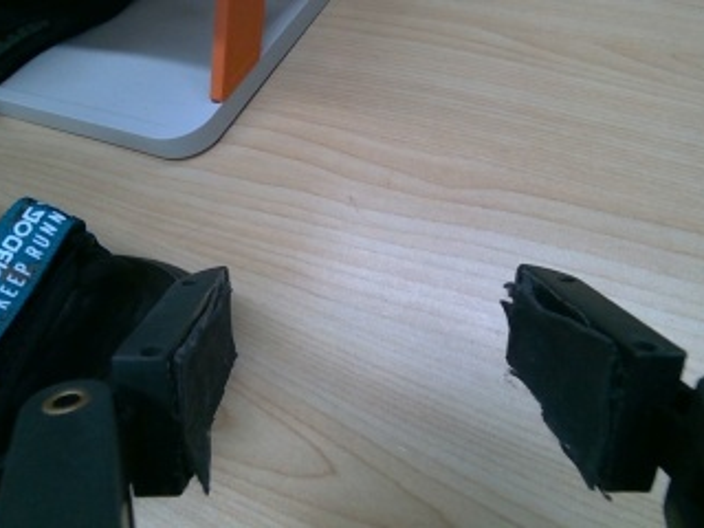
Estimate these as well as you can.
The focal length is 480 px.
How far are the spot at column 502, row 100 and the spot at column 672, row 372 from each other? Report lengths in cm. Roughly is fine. Approx. 19 centimeters.
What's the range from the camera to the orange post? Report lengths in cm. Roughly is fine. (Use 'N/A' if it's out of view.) Approx. 22 centimeters.
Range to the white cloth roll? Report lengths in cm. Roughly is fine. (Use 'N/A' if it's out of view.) N/A
